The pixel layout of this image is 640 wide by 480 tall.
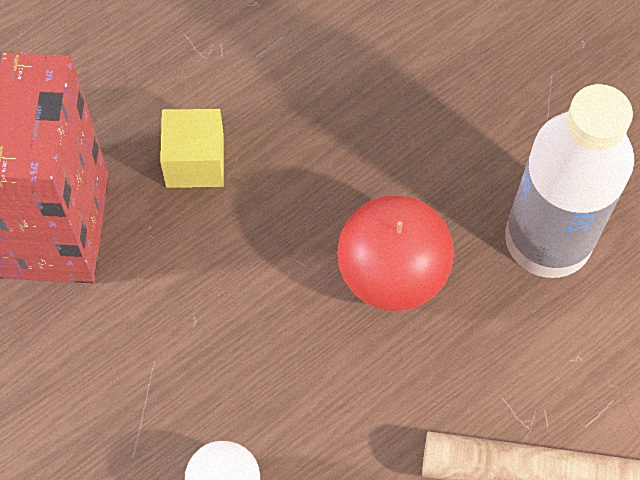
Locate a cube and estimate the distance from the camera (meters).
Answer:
(192, 148), 0.752 meters

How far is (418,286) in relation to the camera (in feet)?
2.318

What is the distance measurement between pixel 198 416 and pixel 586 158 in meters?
0.256

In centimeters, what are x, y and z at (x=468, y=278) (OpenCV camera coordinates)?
(8.7, 2.3, 75.8)

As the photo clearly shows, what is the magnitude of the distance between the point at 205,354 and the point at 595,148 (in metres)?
0.251

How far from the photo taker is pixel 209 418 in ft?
2.370

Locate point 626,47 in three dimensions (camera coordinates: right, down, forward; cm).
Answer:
(19.5, -12.2, 82.3)

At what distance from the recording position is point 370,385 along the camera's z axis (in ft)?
2.398

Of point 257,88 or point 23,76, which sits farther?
point 257,88

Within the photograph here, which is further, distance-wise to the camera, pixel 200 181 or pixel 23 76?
pixel 200 181

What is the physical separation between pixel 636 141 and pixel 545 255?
11.6 cm

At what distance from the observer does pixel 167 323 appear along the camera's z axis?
745mm

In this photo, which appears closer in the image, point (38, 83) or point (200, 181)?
point (38, 83)

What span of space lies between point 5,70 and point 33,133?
0.040 metres

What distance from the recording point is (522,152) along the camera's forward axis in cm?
79.2

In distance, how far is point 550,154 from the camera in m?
0.659

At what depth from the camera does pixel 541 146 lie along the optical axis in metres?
0.667

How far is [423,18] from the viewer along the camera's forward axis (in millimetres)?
831
